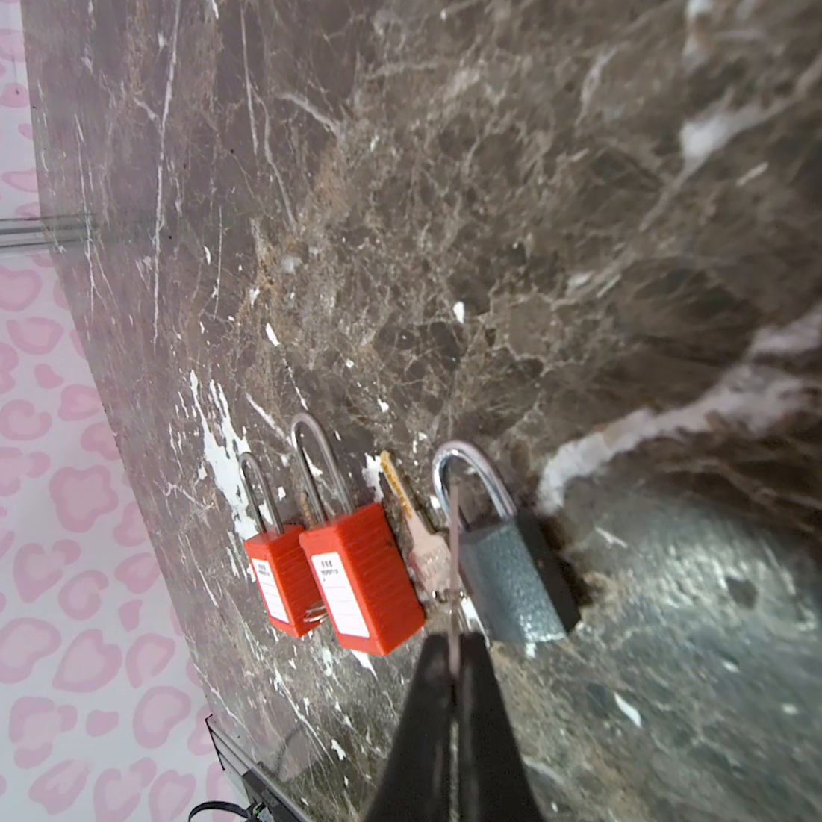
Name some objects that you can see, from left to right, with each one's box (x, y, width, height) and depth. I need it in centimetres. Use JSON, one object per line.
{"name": "red padlock", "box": [239, 452, 84, 186], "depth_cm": 23.9}
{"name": "red padlock", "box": [290, 413, 135, 243], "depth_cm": 17.3}
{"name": "gray metal padlock", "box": [432, 440, 147, 204], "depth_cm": 12.3}

